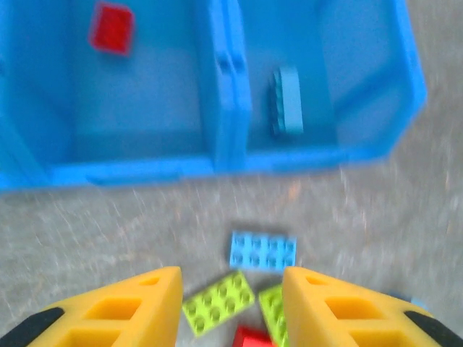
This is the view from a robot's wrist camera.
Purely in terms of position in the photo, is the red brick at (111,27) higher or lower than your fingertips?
higher

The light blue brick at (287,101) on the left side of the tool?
no

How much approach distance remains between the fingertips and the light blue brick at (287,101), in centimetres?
21.9

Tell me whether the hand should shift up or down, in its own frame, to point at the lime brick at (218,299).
down

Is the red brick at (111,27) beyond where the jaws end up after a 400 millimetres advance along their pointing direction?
no

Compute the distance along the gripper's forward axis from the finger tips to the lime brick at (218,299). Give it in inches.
4.7

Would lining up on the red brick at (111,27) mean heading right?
no

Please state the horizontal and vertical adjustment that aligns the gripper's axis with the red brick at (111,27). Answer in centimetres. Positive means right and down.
[-12.1, -8.1]

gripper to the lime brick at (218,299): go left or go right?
left

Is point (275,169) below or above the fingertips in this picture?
above

